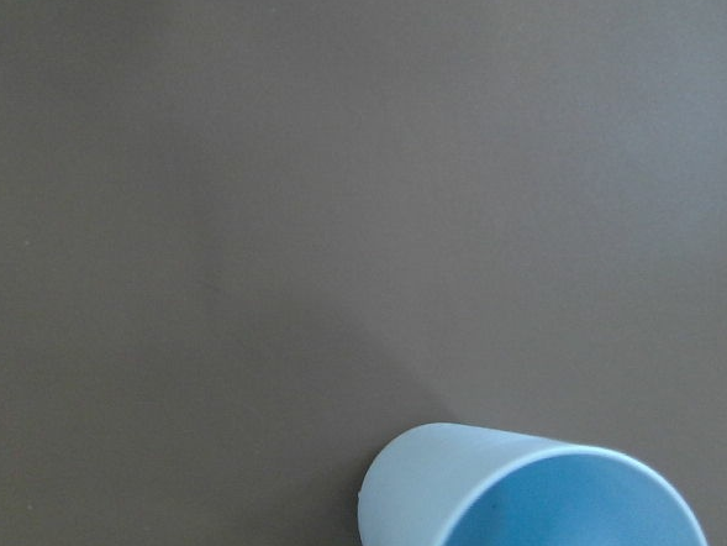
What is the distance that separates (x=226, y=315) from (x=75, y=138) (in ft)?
0.239

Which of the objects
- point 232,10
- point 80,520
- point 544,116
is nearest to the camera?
point 80,520

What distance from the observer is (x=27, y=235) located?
177 mm

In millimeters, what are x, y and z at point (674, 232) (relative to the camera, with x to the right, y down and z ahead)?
(122, -16, 226)

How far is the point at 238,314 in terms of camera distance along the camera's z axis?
18.8 centimetres

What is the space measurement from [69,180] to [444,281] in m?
0.127

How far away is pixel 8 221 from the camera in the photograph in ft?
0.577

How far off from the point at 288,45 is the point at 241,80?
0.068ft

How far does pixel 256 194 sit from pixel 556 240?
0.111m

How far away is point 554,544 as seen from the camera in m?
0.181

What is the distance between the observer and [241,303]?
0.189 meters

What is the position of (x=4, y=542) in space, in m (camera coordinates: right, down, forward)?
(-0.108, 0.081, 0.170)

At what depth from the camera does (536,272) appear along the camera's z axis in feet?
0.695

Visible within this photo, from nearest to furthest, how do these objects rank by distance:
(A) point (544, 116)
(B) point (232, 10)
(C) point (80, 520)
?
(C) point (80, 520) → (B) point (232, 10) → (A) point (544, 116)

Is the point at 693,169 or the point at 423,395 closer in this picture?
the point at 423,395

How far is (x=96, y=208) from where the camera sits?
18.2 centimetres

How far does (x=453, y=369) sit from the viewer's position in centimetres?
20.3

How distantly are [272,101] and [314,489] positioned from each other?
0.131m

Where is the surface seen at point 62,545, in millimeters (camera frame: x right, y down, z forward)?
(-92, 83, 173)

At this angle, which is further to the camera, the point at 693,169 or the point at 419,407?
the point at 693,169

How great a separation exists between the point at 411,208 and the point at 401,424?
75 mm

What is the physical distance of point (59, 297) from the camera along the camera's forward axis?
17.8 cm

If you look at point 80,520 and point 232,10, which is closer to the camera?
point 80,520
